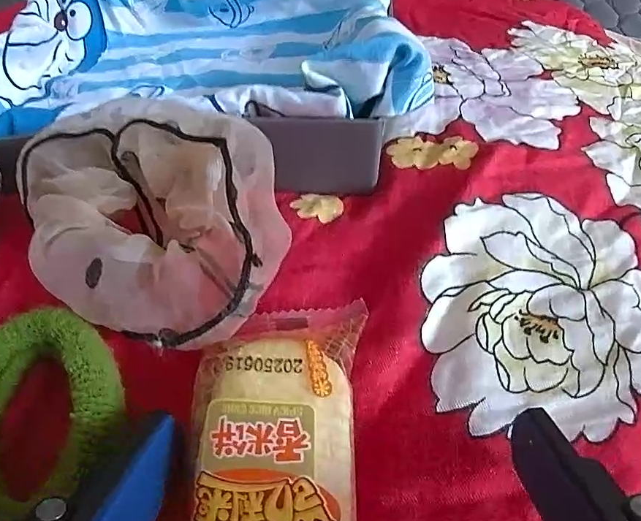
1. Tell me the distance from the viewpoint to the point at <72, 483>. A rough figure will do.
around 10 centimeters
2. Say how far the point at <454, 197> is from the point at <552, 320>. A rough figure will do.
around 6 centimeters
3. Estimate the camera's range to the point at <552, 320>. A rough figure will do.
around 14 centimeters
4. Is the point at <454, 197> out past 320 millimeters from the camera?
no
